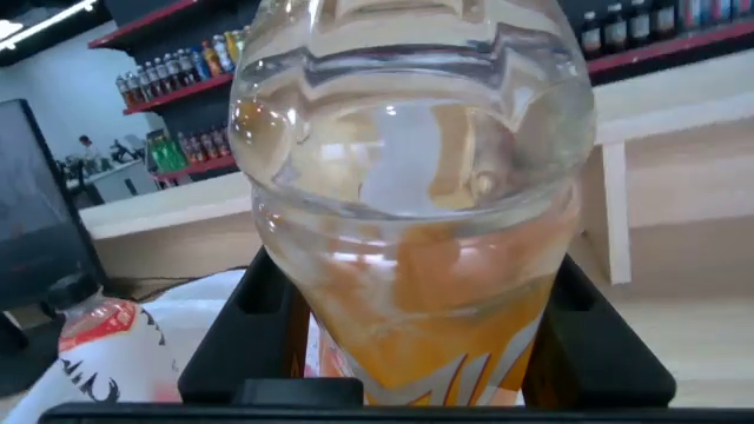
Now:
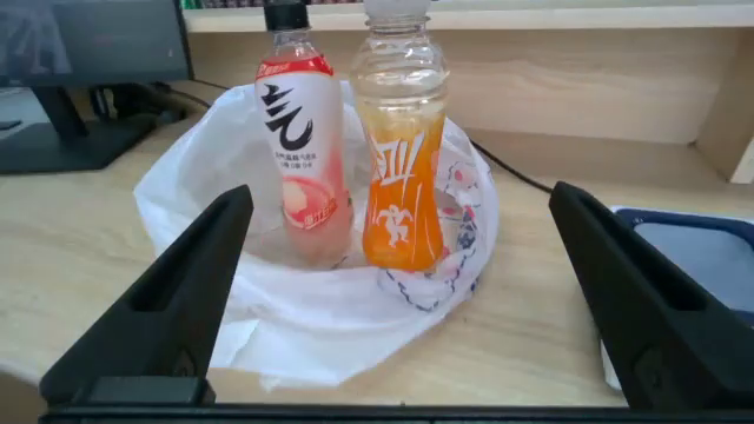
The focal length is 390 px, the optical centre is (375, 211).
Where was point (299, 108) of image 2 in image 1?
[95, 375]
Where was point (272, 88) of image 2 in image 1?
[66, 363]
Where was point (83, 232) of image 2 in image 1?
out of view
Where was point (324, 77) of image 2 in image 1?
[117, 335]
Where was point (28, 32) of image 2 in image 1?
out of view
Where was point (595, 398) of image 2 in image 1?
out of view
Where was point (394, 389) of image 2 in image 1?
out of view
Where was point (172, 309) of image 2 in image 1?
on the gripper
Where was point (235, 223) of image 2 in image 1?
on the gripper
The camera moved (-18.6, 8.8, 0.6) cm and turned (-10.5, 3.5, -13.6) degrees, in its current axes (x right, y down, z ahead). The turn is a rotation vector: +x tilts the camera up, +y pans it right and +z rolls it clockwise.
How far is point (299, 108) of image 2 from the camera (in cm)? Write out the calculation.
In image 1: (95, 375)
Lens distortion: small
With the camera's turn undone = (95, 375) rotated by (10.5, -3.5, 13.6) degrees = (48, 231)
Disparity in x = 48 - 299 = -251 px
Pixels from centre = 48 - 375 = -327 px
Depth = (focal length · move right - pixels from centre · move ahead) / disparity = (390 · (-18.6) - (-327) · 0.6) / (-251) = (-7254 - (-196.2)) / (-251) = -7057.8 / (-251) = 28.1 cm
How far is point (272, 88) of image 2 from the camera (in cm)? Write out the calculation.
In image 1: (66, 363)
Lens distortion: small
With the camera's turn undone = (66, 363) rotated by (10.5, -3.5, 13.6) degrees = (18, 213)
Disparity in x = 18 - 272 = -254 px
Pixels from centre = 18 - 375 = -357 px
Depth = (focal length · move right - pixels from centre · move ahead) / disparity = (390 · (-18.6) - (-357) · 0.6) / (-254) = (-7254 - (-214.2)) / (-254) = -7039.8 / (-254) = 27.7 cm
